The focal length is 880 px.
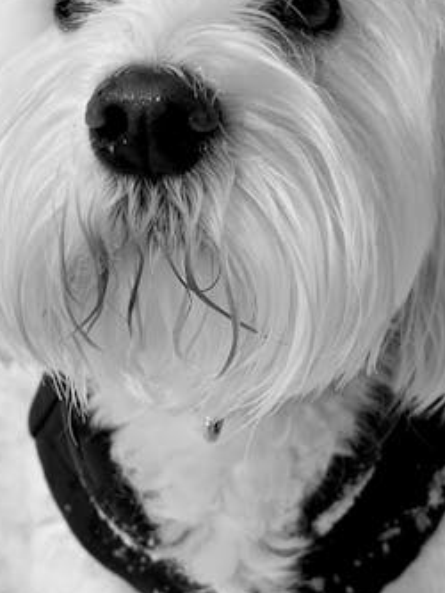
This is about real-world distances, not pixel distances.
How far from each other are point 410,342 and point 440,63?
43cm

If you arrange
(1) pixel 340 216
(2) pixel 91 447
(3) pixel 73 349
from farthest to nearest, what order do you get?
(2) pixel 91 447 > (3) pixel 73 349 > (1) pixel 340 216

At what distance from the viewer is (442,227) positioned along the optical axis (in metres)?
1.33

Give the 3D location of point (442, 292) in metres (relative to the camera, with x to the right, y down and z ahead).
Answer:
(0.34, -0.01, 1.36)

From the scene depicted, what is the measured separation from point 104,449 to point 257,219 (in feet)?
2.15

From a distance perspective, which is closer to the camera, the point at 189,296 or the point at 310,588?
the point at 189,296

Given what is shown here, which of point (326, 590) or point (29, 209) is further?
point (326, 590)

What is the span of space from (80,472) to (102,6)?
0.77 m

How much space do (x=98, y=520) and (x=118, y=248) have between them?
1.99ft

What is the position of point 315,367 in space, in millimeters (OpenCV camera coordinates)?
(129, 98, 1208)

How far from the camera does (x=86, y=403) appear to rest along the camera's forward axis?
5.08 feet

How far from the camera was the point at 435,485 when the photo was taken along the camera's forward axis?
1490mm

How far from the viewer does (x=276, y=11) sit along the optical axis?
121 centimetres

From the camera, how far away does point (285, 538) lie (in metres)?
1.44

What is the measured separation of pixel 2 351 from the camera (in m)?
1.41

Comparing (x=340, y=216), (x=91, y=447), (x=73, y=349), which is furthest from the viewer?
(x=91, y=447)

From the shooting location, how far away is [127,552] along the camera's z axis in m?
1.48

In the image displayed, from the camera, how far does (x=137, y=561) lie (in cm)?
148

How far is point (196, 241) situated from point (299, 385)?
289 millimetres

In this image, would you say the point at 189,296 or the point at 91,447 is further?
the point at 91,447

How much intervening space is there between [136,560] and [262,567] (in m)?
0.21

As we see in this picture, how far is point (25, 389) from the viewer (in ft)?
8.89

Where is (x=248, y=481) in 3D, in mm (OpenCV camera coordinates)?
(42, 301, 1433)
